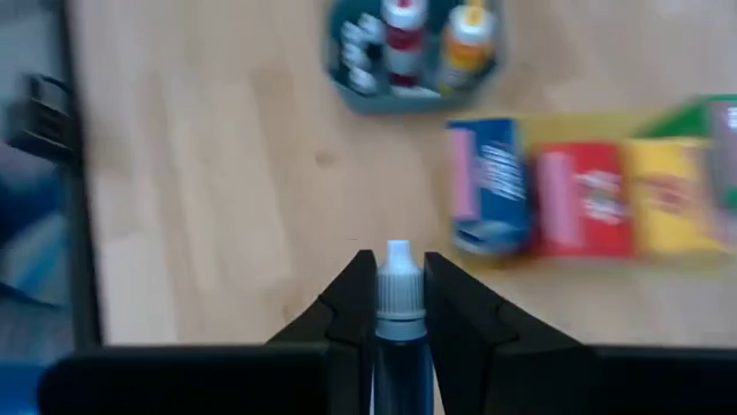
[INFO] the small dark bottle seen at (399, 311) → point (411, 321) length: 0.4 cm
[INFO] greater camera distance (point (279, 295), the small dark bottle seen at (399, 311)): Point (279, 295)
[INFO] d(point (659, 68), point (336, 246)): 36.2 cm
[INFO] distance from camera to point (169, 270): 35.8 cm
[INFO] point (411, 321) or point (336, 246) farther away: Point (336, 246)
[INFO] point (442, 250) camera depth: 34.2 cm
